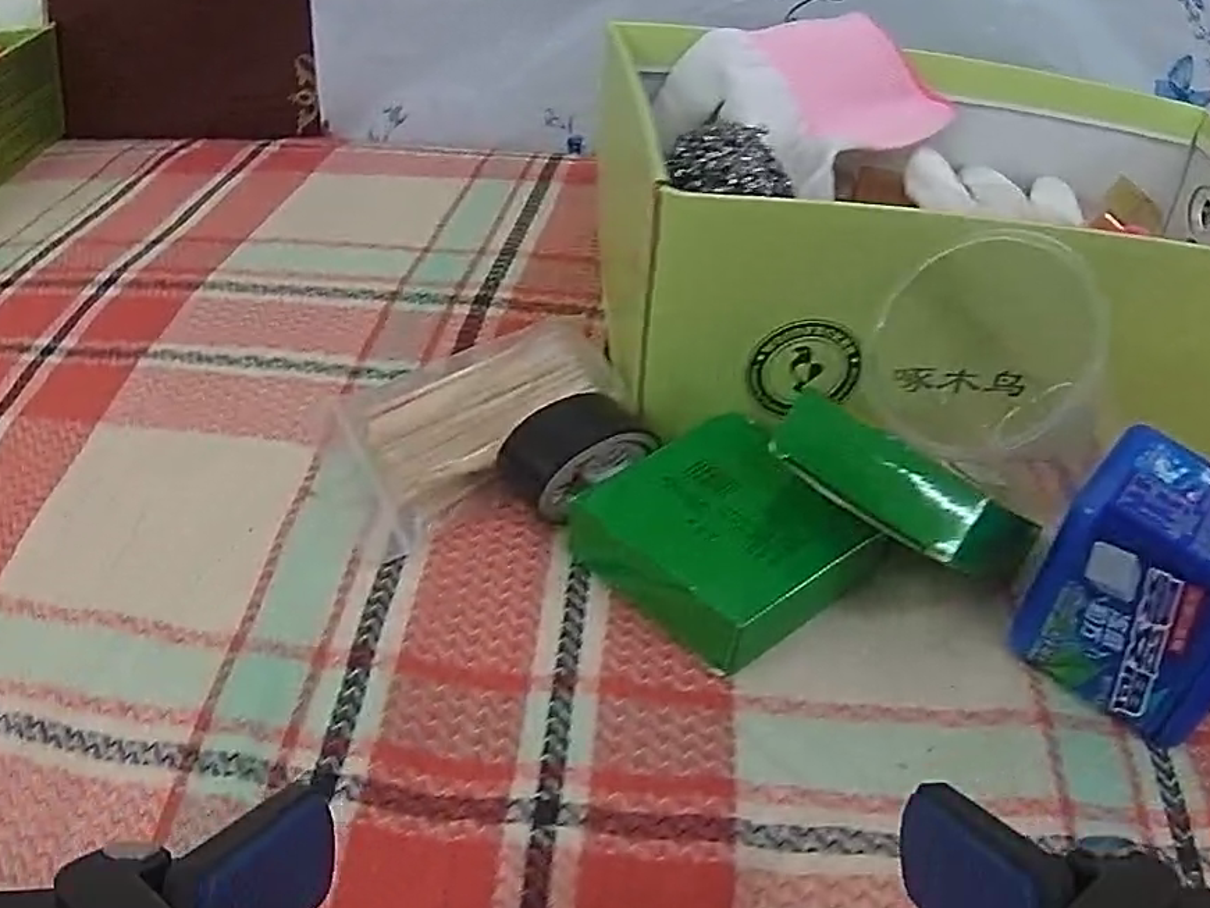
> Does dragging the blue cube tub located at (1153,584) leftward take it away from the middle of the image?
No.
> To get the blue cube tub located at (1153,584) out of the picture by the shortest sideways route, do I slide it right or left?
Right.
